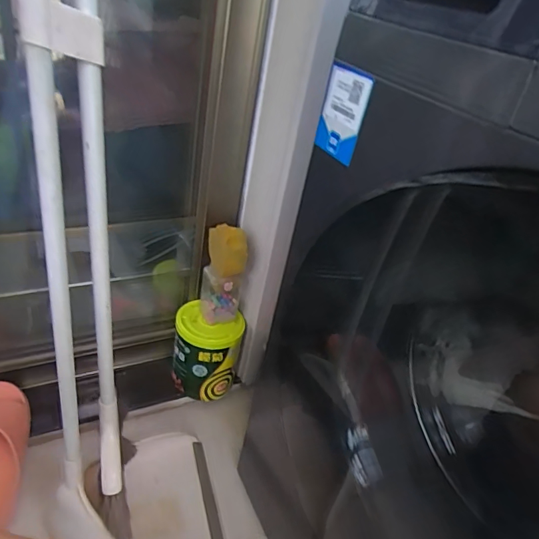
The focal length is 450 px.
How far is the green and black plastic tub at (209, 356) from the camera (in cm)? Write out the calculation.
Opposite edges: (199, 299), (199, 400)
Actual span ≈ 20.6 cm
Span in pixels = 400 − 299 = 101 px
Depth = focal length × actual span / span in pixels = 450 × 20.6 / 101 = 91.8 cm
